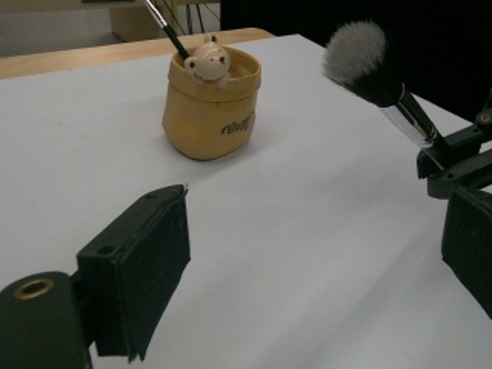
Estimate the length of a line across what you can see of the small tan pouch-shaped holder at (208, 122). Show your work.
Actual size ≈ 7.3 cm
Opposite edges: (168, 96), (253, 108)
Apparent size = sqrt((253 - 168)^2 + (108 - 96)^2) = 86 px
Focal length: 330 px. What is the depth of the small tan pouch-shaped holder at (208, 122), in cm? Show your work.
Distance from the camera = focal length * actual size / apparent size = 330 * 7.3 / 86 = 28.0 cm
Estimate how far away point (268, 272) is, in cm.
23.0
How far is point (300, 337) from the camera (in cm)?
20.1
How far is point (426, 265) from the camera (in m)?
0.263
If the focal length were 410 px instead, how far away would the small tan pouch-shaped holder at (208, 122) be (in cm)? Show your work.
Distance from the camera = focal length * actual size / apparent size = 410 * 7.3 / 86 = 34.8 cm
